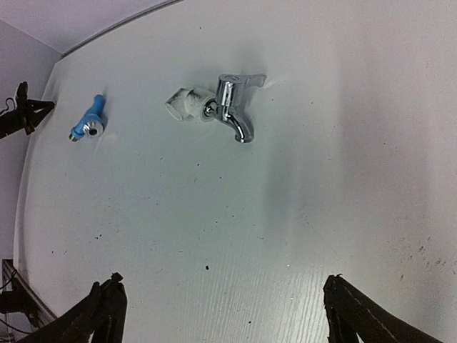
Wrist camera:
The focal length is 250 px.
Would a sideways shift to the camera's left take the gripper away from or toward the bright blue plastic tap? toward
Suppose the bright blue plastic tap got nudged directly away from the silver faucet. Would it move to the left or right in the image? left
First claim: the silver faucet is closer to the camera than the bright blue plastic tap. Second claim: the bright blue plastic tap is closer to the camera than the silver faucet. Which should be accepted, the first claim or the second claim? the first claim
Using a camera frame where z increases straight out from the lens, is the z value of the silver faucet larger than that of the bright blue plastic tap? no
